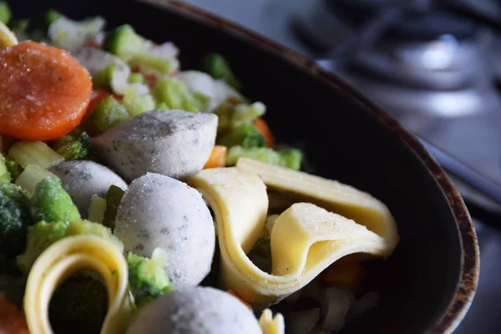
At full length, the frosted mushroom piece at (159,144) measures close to 3 centimeters.
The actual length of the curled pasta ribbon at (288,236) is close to 5 centimeters.
